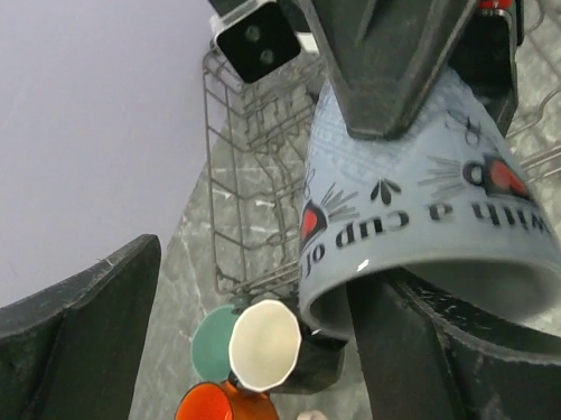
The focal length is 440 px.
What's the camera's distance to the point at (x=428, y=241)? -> About 101 mm.
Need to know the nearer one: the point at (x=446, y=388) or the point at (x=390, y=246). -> The point at (x=446, y=388).
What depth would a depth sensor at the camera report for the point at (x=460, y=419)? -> About 79 mm.
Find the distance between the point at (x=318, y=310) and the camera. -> About 137 mm.
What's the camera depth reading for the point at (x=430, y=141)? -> About 111 mm.
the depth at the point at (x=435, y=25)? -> About 109 mm.
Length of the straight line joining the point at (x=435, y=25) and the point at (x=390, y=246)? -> About 56 mm.
